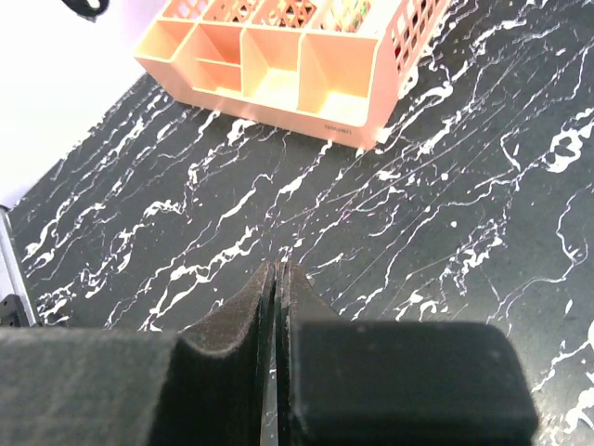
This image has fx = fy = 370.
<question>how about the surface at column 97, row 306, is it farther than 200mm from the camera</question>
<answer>yes</answer>
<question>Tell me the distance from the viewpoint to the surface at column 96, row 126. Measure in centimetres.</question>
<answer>About 59.6cm.</answer>
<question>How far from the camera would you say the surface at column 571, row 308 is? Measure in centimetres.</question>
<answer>About 26.5cm.</answer>
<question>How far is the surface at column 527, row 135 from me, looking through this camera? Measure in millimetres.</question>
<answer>Roughly 327mm from the viewpoint.</answer>
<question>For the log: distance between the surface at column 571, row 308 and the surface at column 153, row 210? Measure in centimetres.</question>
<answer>That's roughly 44.3cm.</answer>
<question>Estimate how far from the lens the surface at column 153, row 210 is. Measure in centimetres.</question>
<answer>Its depth is about 46.8cm.</answer>
